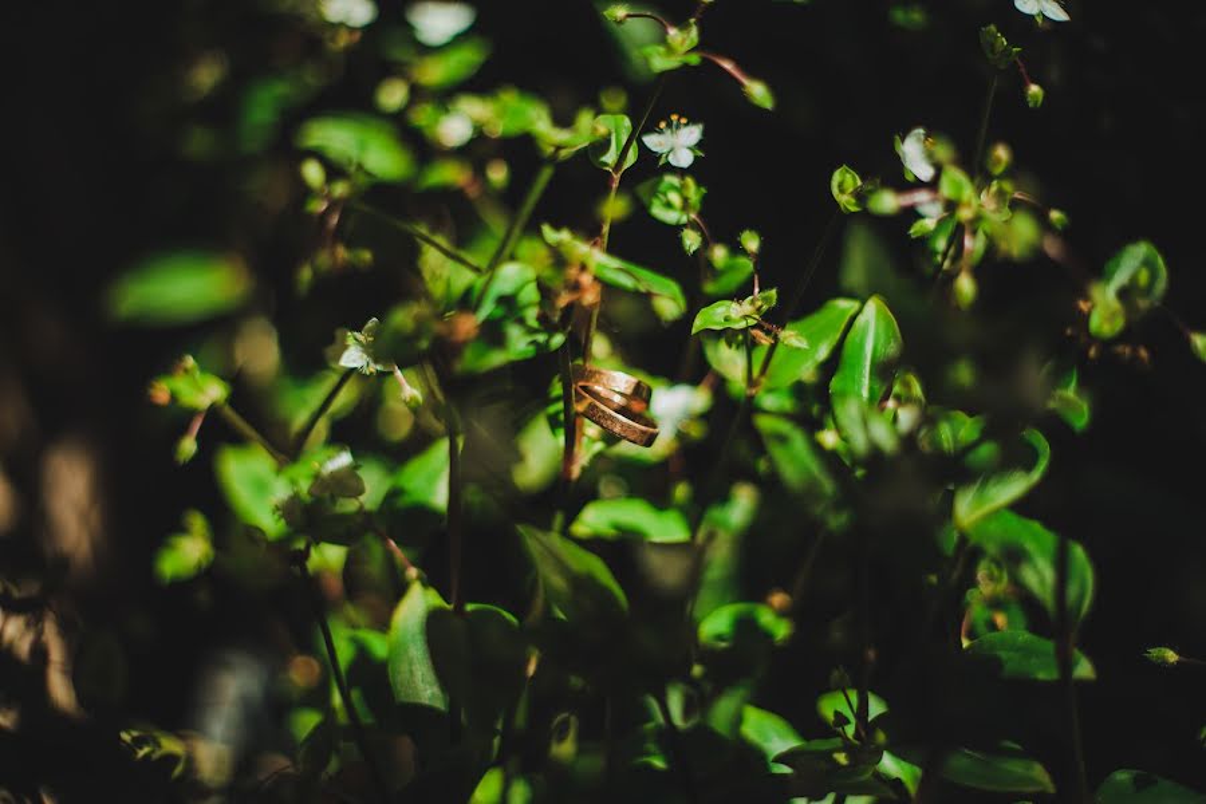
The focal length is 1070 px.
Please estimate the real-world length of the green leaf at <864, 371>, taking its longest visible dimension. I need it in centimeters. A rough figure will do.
3cm
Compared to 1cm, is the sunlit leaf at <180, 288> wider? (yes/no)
yes
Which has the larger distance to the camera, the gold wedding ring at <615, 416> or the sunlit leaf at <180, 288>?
the sunlit leaf
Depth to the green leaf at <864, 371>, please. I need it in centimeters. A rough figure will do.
23cm
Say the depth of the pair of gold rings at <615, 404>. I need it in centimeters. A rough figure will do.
23cm
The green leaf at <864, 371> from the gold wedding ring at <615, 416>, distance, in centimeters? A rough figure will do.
6cm
